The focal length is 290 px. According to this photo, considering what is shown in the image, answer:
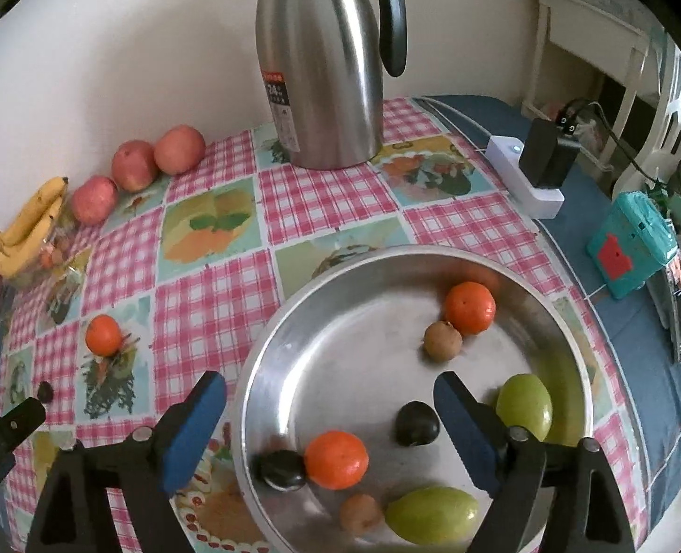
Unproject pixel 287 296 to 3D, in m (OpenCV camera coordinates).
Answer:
(-0.042, 0.015, 0.224)

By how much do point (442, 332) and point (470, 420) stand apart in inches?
4.05

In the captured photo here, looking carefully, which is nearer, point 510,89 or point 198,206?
point 198,206

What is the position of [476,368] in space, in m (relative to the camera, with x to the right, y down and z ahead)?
(0.097, 0.064, 0.181)

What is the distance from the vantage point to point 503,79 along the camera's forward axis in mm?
393

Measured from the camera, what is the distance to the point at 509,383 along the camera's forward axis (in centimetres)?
15.2

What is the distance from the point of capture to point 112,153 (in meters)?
0.315

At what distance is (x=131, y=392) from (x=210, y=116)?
37.7cm

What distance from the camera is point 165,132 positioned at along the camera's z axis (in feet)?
1.104

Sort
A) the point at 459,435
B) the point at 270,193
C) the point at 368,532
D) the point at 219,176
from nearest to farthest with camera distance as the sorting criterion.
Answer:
the point at 459,435 < the point at 368,532 < the point at 270,193 < the point at 219,176

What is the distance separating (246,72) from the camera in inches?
12.50

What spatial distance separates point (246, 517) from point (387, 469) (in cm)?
10.3

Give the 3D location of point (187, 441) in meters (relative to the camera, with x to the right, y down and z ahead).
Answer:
(-0.047, 0.050, 0.068)

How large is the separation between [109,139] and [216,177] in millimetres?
218

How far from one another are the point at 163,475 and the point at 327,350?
0.148 meters

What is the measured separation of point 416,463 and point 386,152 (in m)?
0.315

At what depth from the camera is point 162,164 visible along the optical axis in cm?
31.4

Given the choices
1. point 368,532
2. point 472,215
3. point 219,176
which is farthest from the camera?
point 219,176

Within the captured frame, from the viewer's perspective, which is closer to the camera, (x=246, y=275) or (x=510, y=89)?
(x=246, y=275)

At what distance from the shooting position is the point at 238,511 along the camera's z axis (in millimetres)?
138

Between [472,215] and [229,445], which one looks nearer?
[229,445]

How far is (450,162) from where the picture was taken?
0.981 ft

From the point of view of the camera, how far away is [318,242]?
248 mm
